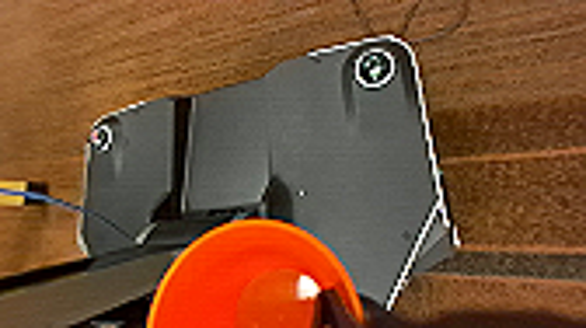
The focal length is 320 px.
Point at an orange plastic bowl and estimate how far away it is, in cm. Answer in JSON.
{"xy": [245, 280], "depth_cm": 17.0}
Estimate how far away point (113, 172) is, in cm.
62.4
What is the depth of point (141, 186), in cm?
58.9
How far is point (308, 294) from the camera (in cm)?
15.4
